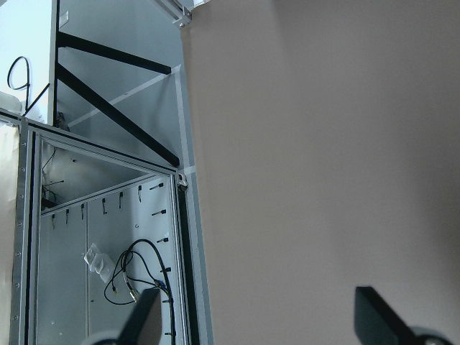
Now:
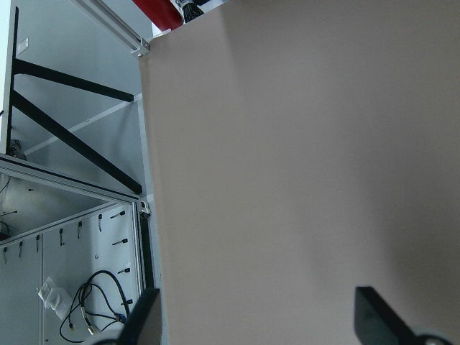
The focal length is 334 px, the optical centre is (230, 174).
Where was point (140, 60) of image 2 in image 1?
[182, 30]
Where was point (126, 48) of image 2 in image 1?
[168, 18]
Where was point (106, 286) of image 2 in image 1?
[146, 254]
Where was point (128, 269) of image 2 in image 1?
[166, 239]
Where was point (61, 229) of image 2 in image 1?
[103, 199]
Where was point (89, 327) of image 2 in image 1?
[130, 291]
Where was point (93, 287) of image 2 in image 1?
[134, 254]
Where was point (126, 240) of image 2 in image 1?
[164, 211]
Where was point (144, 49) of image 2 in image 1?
[186, 18]
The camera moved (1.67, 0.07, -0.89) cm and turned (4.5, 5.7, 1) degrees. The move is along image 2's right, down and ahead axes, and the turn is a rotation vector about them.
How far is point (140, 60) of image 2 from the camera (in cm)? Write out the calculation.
In image 1: (182, 30)
Lens distortion: small
Corrected for the turn = (182, 30) rotated by (-4.5, -5.7, -1) degrees = (147, 59)
Disparity in x = 147 - 140 = 7 px, too small to triangulate
Depth by eye: about 72.3 cm
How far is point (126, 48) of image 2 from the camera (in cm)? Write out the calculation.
In image 1: (168, 18)
Lens distortion: small
Corrected for the turn = (168, 18) rotated by (-4.5, -5.7, -1) degrees = (133, 47)
Disparity in x = 133 - 126 = 7 px, too small to triangulate
Depth by eye: about 67.3 cm
